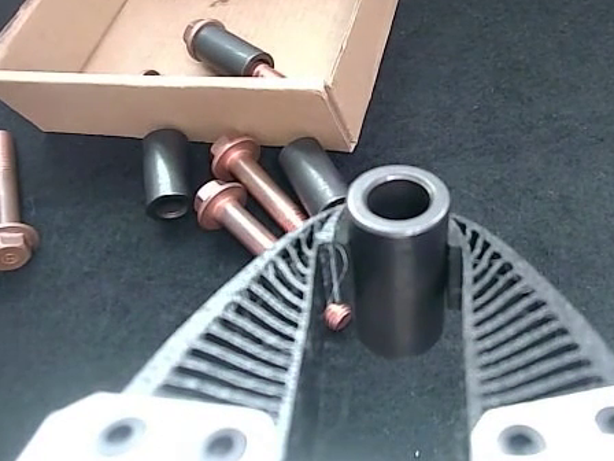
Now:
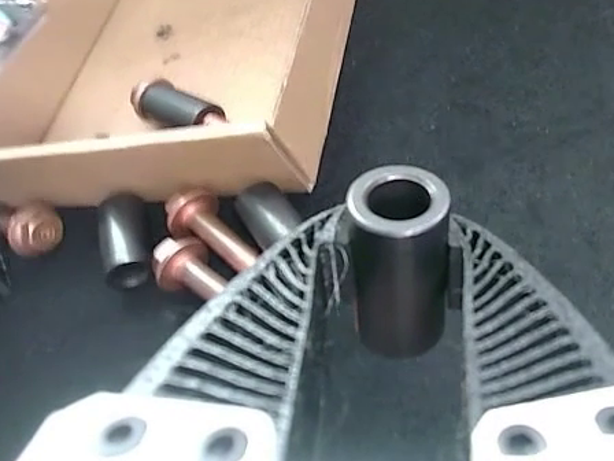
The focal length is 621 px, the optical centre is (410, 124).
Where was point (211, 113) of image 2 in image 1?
[263, 63]
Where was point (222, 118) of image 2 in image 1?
[274, 70]
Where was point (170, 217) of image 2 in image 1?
[215, 159]
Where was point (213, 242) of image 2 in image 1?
[253, 187]
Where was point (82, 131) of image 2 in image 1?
[127, 62]
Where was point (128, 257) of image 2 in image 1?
[170, 190]
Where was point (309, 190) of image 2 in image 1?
[350, 149]
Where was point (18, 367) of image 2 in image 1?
[51, 280]
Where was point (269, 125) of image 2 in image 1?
[327, 84]
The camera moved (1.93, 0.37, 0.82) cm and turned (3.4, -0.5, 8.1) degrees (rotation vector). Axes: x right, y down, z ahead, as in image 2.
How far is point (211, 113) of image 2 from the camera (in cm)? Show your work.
In image 1: (263, 63)
Lens distortion: small
Corrected for the turn = (263, 63) rotated by (-3.4, 0.5, -8.1) degrees = (265, 121)
Shift in x = 265 - 211 = 54 px
Pixels from centre = 265 - 410 = -145 px
Depth = (focal length * move right - pixels from centre * move ahead) / shift = (621 * 1.93 - (-145) * 0.82) / 54 = (1198.53 - (-118.9)) / 54 = 1317.43 / 54 = 24.4 cm
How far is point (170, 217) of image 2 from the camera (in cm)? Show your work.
In image 1: (215, 159)
Lens distortion: small
Corrected for the turn = (215, 159) rotated by (-3.4, 0.5, -8.1) degrees = (229, 223)
Shift in x = 229 - 170 = 59 px
Pixels from centre = 229 - 410 = -181 px
Depth = (focal length * move right - pixels from centre * move ahead) / shift = (621 * 1.93 - (-181) * 0.82) / 59 = (1198.53 - (-148.42)) / 59 = 1346.95 / 59 = 22.8 cm
